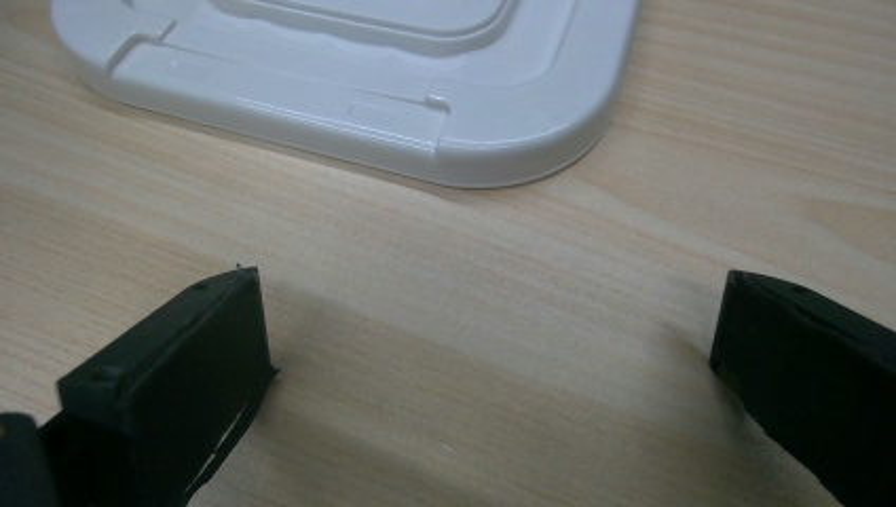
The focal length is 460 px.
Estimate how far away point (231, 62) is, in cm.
12.5
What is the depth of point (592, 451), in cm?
8.9
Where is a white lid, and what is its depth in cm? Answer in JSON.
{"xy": [453, 91], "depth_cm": 11.6}
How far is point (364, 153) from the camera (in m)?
0.116
